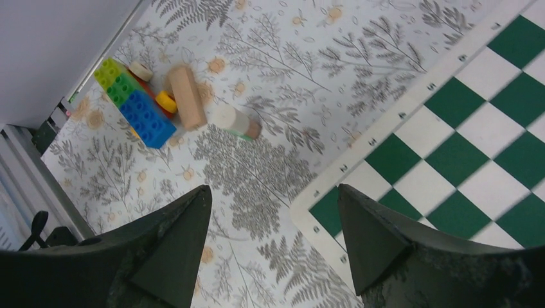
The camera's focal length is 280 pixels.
camera to the chessboard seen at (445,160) distance pls

248 mm

Relative to the gripper, is the chessboard on the left?

no

